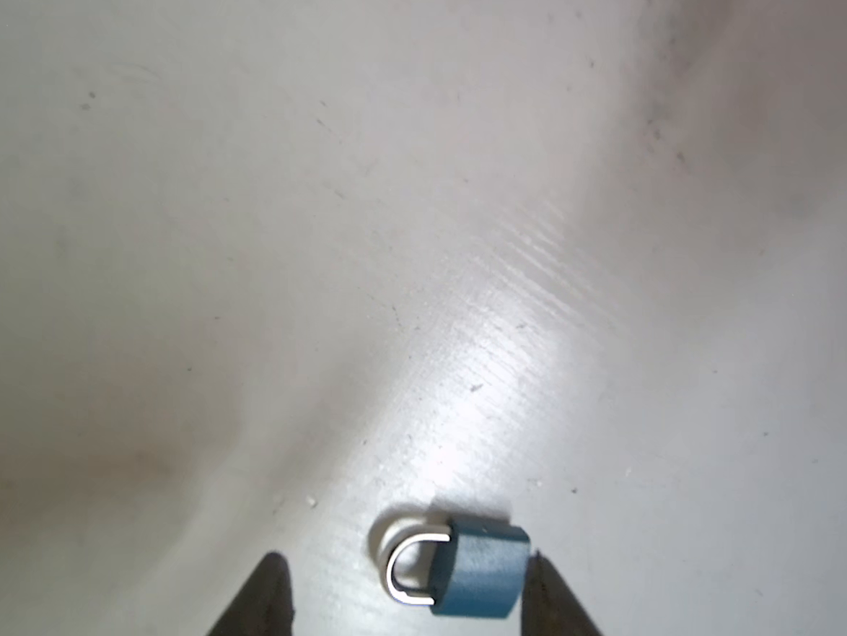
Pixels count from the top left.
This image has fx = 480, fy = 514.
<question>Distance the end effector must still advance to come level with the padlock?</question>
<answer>~2.7 cm.</answer>
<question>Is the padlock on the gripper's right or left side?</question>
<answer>Right.</answer>
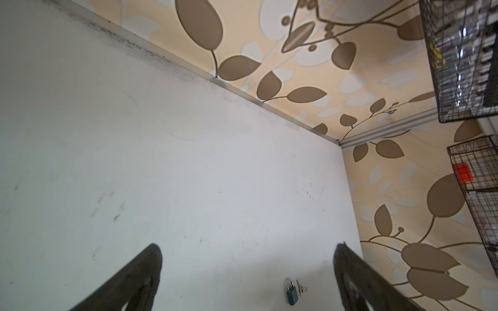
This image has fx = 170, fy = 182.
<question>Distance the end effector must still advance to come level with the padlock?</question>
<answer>~15.9 cm.</answer>
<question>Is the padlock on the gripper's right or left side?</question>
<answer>Right.</answer>
